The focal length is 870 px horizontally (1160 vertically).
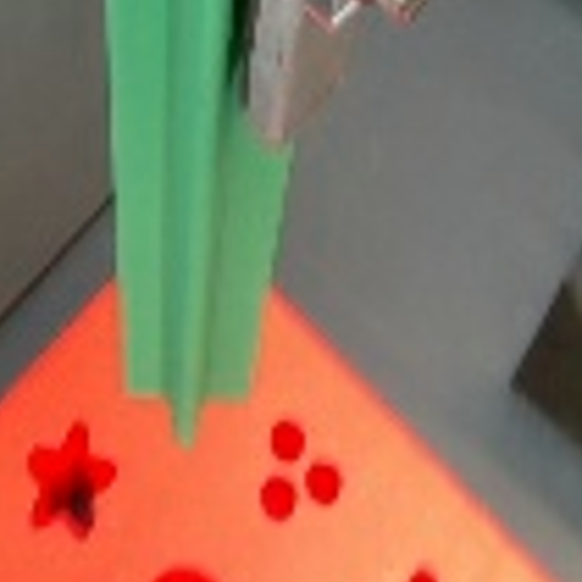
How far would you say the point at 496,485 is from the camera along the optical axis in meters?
0.445

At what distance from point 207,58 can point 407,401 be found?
0.332 metres

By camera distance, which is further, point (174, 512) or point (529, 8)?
point (529, 8)

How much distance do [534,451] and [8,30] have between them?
307mm

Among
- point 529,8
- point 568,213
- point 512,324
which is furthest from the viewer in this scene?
point 529,8

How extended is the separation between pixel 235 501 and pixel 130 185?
0.215 metres

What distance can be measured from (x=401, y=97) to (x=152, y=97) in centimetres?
39.9

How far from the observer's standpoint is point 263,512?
36.9cm

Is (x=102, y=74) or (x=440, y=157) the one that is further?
(x=440, y=157)

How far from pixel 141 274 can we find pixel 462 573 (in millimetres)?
227

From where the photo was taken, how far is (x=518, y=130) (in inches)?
21.26

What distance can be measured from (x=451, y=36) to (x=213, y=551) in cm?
31.7

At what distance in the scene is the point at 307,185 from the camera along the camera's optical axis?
503mm

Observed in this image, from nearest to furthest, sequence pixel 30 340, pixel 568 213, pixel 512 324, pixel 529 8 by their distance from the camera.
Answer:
pixel 30 340 < pixel 512 324 < pixel 568 213 < pixel 529 8

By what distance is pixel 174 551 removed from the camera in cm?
35.7

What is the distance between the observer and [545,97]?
1.819 ft

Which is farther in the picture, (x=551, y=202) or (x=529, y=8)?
(x=529, y=8)

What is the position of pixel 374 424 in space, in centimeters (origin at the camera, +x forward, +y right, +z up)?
(39.3, 3.4, -4.2)

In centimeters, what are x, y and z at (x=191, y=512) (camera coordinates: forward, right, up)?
(36.5, -4.2, -6.8)

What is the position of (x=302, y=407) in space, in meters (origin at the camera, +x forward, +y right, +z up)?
(0.391, 0.004, -0.038)

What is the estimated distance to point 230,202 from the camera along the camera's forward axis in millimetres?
171

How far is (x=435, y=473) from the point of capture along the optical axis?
15.23 inches

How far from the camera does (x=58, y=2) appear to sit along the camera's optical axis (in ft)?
1.455
